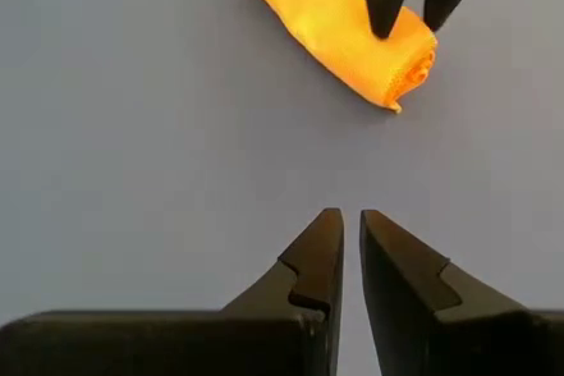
What's the distance from the claw tips to the towel at pixel (339, 19) in inches? Reply in plain English. Answer: Distance from the claw tips to the towel at pixel (339, 19) is estimated at 7.6 inches.
